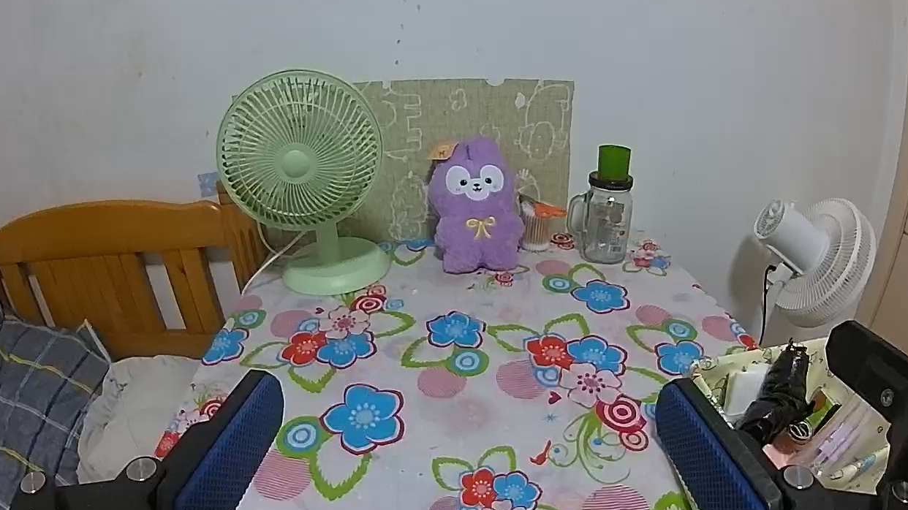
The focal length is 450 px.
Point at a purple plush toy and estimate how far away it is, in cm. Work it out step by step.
Pixel: (471, 185)
Endpoints: (465, 141), (485, 266)
Apparent size = √((485 - 465)² + (266 - 141)²) = 127 px
Real size ≈ 21.3 cm
Distance from the camera = focal length × real size / apparent size = 450 × 21.3 / 127 = 75.5 cm
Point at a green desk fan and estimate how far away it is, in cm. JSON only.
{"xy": [301, 136], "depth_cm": 50.8}
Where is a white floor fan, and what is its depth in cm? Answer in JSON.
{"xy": [825, 245], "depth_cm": 70.7}
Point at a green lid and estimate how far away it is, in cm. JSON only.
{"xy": [614, 155], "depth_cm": 66.3}
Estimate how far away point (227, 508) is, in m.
0.074
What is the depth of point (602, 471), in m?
0.353
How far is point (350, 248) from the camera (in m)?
0.733
